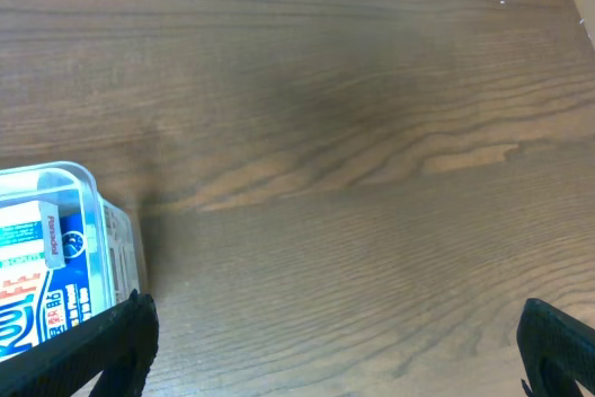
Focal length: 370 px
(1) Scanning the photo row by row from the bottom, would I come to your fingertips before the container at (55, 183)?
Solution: yes
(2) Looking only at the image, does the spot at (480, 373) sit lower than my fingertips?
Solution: yes
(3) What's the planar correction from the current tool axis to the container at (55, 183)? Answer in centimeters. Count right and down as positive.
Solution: -19.7, 2.8
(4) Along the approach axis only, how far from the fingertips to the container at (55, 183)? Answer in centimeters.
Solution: 15.9
